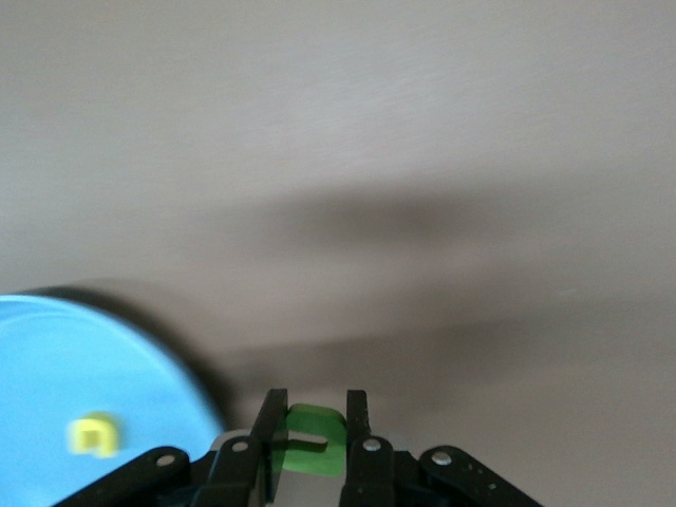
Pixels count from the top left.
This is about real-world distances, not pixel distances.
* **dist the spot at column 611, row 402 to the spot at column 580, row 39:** 7 in
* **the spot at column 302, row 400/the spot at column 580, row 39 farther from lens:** the spot at column 302, row 400
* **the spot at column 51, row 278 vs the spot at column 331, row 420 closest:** the spot at column 331, row 420
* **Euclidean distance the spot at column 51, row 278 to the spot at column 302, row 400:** 6 in
